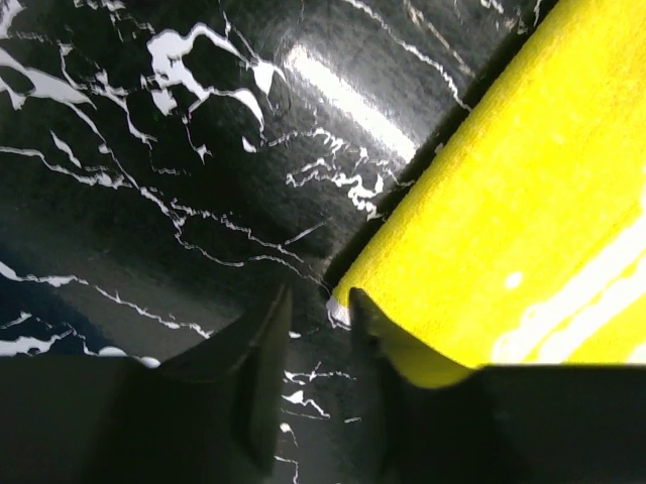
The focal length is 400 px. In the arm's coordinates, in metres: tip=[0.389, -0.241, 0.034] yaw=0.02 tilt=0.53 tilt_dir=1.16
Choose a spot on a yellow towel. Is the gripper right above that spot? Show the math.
Yellow towel: at (508, 259)
Going straight down, the gripper lands at: (308, 273)
Error right in the image: about 0.091 m
Error up in the image: about 0.002 m
Image right, in the arm's axes = (cos(yaw), sin(yaw)) = (cos(0.02), sin(0.02)) = (1.000, 0.020)
Image up, in the arm's axes = (-sin(yaw), cos(yaw)) = (-0.020, 1.000)
Move = error right * image right + error up * image up = 0.091 * (1.000, 0.020) + 0.002 * (-0.020, 1.000) = (0.091, 0.004) m
Goal = tip + move = (0.389, -0.241) + (0.091, 0.004) = (0.480, -0.237) m
Distance to move = sqrt(0.091^2 + 0.004^2) = 0.091 m
Lined up (within 0.02 m)? 0.091 >= 0.02, so no
